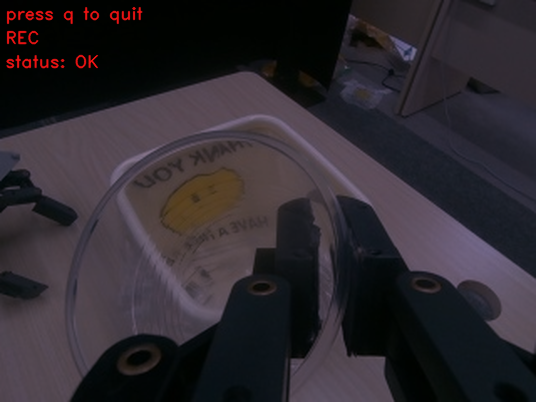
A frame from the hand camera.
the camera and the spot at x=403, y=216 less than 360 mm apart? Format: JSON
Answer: {"answer": false}
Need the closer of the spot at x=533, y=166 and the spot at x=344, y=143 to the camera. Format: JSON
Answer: {"answer": "spot at x=344, y=143"}
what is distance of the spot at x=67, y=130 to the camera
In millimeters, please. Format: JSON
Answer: {"answer_mm": 539}
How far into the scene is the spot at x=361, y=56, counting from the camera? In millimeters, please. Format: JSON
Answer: {"answer_mm": 2162}
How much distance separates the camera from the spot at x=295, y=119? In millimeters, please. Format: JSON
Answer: {"answer_mm": 596}
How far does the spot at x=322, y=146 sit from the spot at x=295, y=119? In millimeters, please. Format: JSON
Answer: {"answer_mm": 76}
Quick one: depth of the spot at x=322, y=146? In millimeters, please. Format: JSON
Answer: {"answer_mm": 553}
